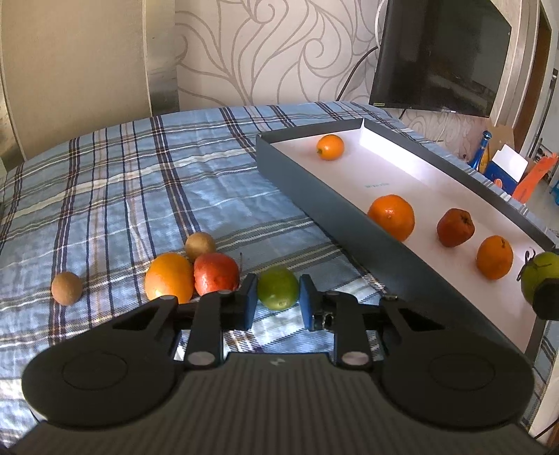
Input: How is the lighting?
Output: Bright and fairly even
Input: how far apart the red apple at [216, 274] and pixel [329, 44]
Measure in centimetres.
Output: The distance is about 60.0 cm.
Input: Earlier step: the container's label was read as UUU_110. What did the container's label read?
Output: The container's label read UUU_110.
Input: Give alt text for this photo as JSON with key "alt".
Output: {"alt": "A black gripper reaching toward a small green round object on a checked cloth, near a grey box holding orange and reddish round objects"}
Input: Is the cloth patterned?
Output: Yes, it's checked
